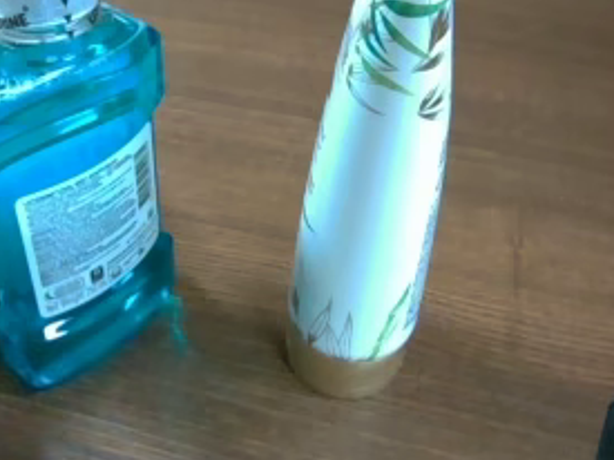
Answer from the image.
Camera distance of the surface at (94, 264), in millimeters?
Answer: 252 mm
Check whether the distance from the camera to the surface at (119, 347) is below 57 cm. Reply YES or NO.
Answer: YES
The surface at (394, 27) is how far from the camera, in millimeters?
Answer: 182 mm
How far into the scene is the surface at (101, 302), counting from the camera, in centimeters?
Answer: 26.7 cm
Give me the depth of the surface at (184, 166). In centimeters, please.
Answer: 38.2 cm
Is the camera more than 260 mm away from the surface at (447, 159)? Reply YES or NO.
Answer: YES
